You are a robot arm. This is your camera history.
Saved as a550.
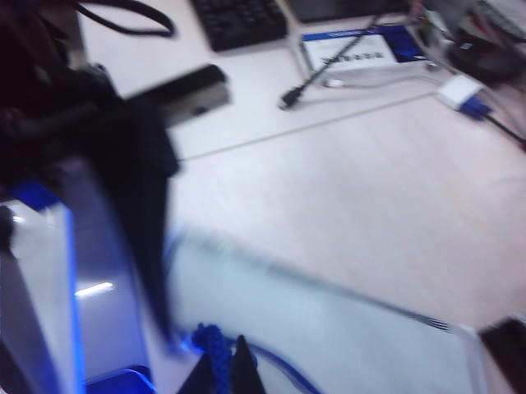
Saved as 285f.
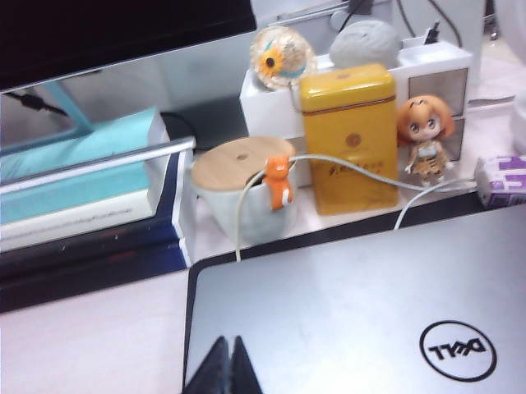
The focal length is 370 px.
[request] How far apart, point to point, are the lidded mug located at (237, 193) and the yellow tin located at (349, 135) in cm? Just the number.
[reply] 11.6
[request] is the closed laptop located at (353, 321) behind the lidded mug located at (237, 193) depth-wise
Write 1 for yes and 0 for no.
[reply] 0
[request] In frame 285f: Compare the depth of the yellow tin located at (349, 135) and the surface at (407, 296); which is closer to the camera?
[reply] surface at (407, 296)
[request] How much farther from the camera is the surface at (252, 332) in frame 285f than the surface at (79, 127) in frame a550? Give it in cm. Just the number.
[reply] 11.7
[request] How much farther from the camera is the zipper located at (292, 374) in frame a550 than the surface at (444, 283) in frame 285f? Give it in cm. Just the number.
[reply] 10.2
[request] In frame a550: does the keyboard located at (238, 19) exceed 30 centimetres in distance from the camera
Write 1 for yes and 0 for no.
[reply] 1
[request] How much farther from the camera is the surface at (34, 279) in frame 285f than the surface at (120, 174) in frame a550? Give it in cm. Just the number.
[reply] 22.3
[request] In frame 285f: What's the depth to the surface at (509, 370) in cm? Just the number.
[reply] 20.0
